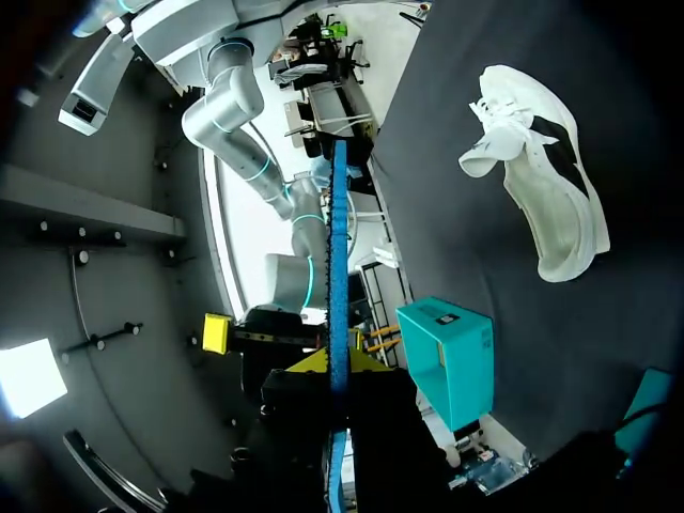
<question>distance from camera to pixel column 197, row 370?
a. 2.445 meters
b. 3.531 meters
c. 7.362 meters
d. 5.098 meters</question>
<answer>a. 2.445 meters</answer>
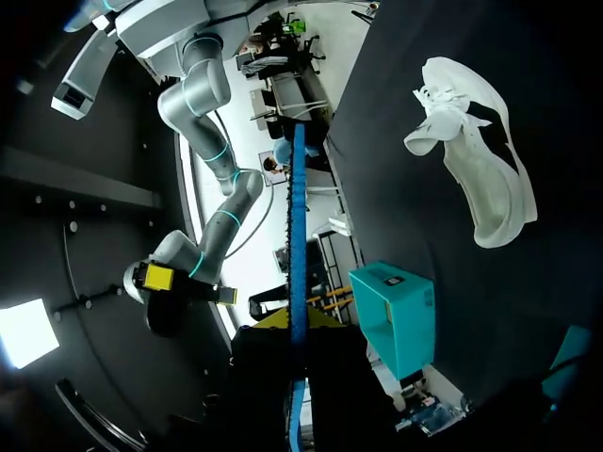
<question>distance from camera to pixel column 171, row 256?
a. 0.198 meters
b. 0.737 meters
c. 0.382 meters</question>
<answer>c. 0.382 meters</answer>
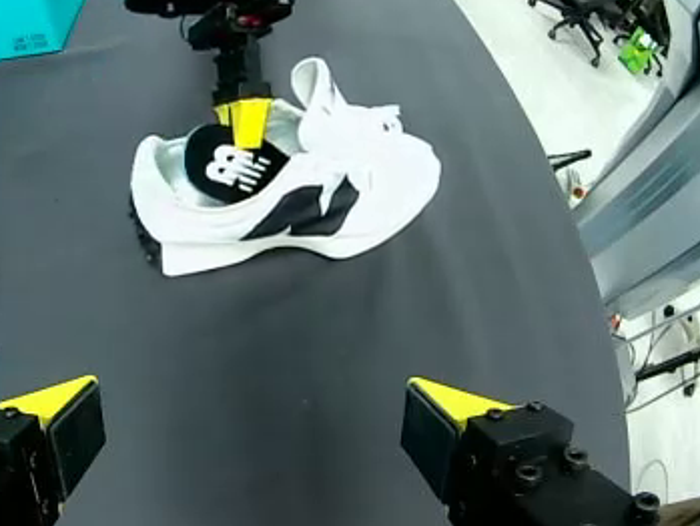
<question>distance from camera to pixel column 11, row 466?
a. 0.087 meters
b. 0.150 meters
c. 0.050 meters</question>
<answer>c. 0.050 meters</answer>
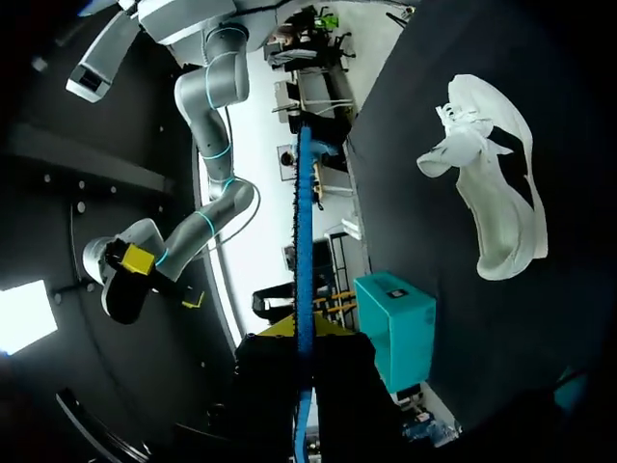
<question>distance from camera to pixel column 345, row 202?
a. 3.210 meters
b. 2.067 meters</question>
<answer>a. 3.210 meters</answer>
